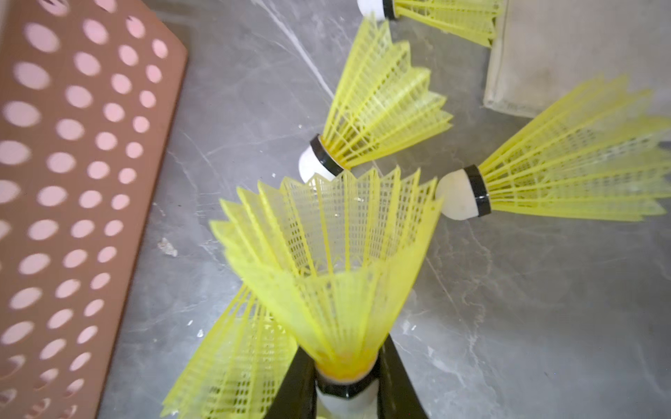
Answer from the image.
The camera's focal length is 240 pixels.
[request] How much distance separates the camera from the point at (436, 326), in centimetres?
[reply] 14.1 cm
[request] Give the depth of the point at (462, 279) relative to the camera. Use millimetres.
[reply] 141 mm
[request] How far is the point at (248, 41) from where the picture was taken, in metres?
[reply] 0.169 m
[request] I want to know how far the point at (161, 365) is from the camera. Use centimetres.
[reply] 16.0 cm
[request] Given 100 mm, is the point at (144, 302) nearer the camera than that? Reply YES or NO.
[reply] NO
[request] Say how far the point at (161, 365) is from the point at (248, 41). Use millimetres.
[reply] 215 mm
